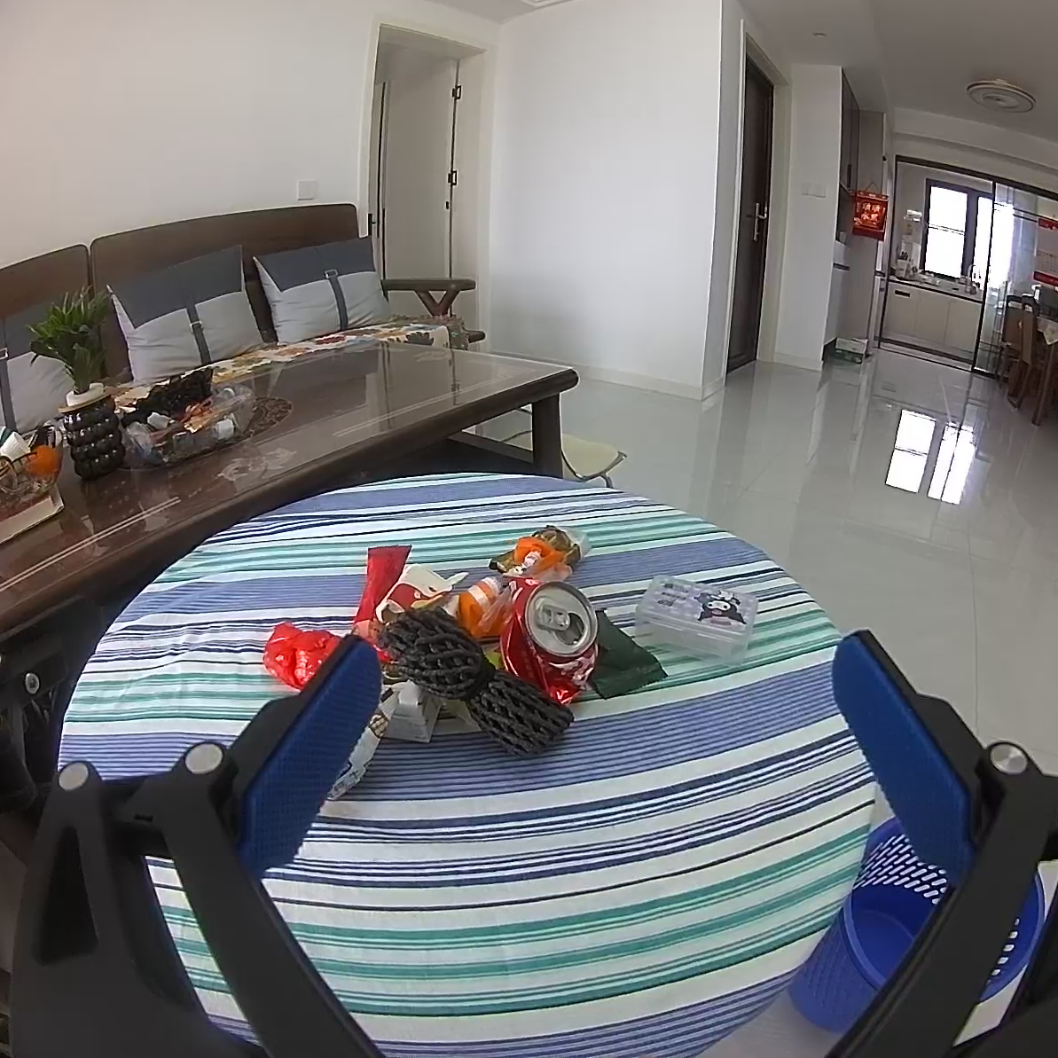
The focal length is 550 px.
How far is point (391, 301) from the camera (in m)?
2.300
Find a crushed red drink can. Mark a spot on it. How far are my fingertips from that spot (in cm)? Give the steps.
Where the fingertips would meet: pixel (607, 644), depth ≈ 12.9 cm
Crushed red drink can: pixel (552, 627), depth ≈ 35.0 cm
Forward = object depth - fingertip depth = 35.0 - 12.9 = 22.1 cm
Right of the fingertips ≈ -3.5 cm
Down from the fingertips ≈ 5.1 cm
Straight-line distance = √(forward² + right² + down²) = √(22.1² + (-3.5)² + 5.1²) = 22.9 cm
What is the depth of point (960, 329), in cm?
452.9
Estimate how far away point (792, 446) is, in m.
2.263
